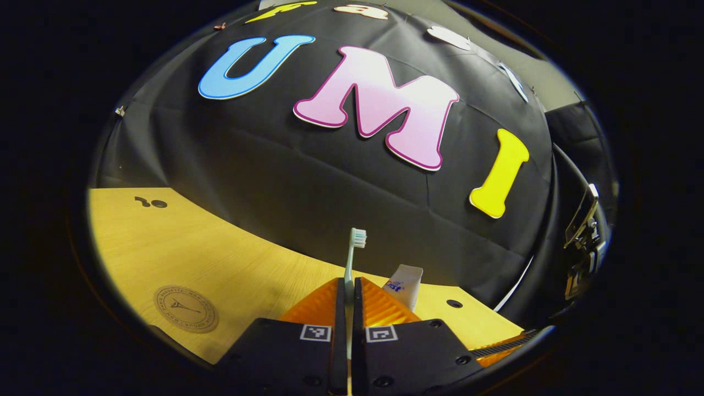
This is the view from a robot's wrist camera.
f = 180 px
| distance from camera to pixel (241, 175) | 35.5 centimeters |
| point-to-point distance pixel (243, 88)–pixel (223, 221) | 40.7 centimeters |
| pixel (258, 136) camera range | 33.2 centimeters |
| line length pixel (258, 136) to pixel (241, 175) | 11.2 centimeters |
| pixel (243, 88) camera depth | 28.6 centimeters |
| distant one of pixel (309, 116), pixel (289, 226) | Pixel (289, 226) |
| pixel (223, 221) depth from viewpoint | 38.8 centimeters |
